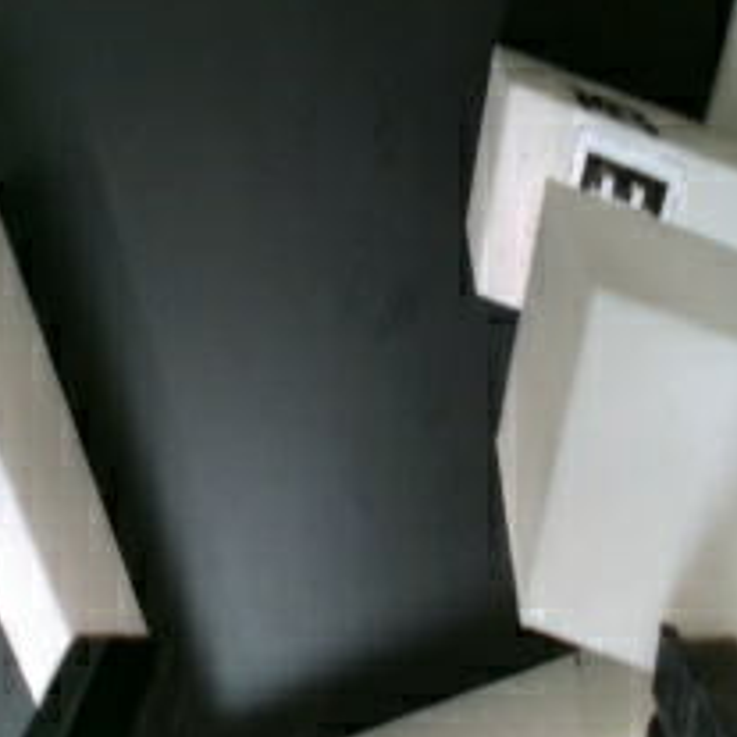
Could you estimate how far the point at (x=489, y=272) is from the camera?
Depth: 14.8cm.
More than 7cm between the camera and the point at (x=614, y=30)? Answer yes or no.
Yes.
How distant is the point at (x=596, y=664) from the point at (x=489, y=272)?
It's about 10.2cm.
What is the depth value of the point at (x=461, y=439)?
Approximately 18.9cm.
